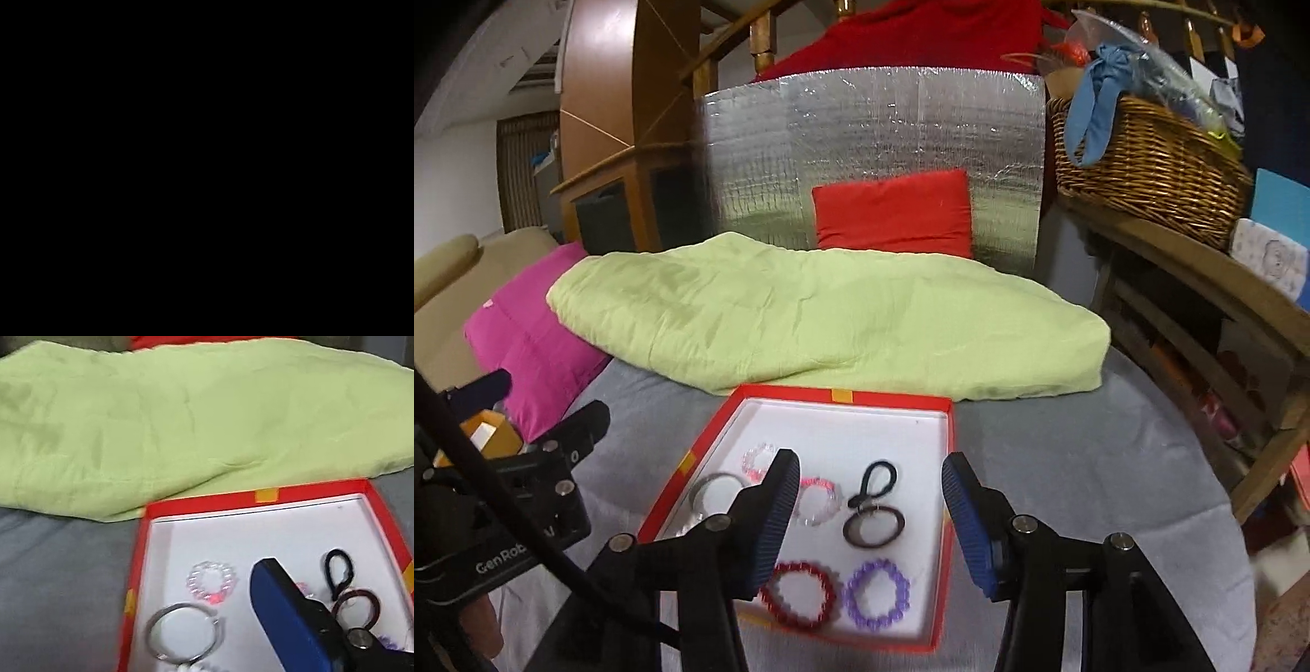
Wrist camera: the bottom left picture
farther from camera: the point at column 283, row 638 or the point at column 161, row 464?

The point at column 161, row 464.

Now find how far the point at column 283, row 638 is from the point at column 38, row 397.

20.2in.

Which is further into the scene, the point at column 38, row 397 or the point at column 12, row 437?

The point at column 38, row 397.

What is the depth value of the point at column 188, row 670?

10.9in.

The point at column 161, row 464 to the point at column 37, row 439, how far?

6.0in.

